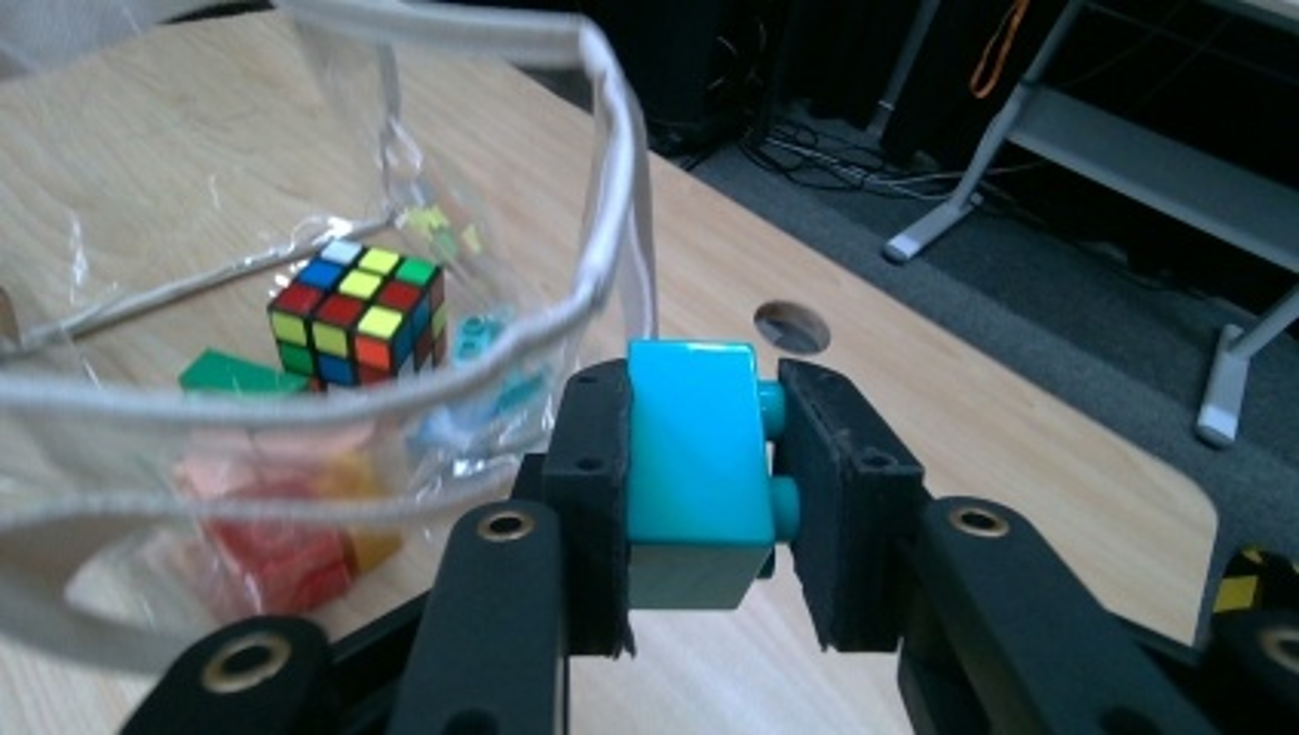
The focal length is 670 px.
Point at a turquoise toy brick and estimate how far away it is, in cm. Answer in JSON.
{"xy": [709, 506], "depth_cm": 8.5}
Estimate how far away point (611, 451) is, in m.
0.076
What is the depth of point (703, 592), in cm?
9.5
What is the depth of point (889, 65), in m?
2.049
